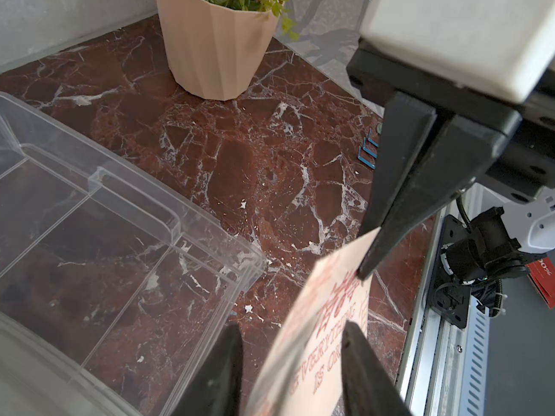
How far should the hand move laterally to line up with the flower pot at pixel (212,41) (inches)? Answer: That's 4.6 in left.
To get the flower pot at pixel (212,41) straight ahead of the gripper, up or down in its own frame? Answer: You'd move up.
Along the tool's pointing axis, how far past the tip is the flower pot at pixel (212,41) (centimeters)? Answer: 39.7 cm or so.
